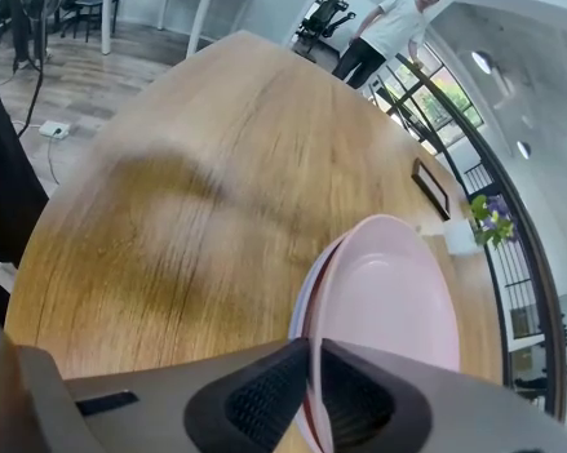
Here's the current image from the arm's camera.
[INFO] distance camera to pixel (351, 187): 26.4 cm
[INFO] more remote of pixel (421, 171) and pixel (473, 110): pixel (473, 110)
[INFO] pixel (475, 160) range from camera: 404.5 cm
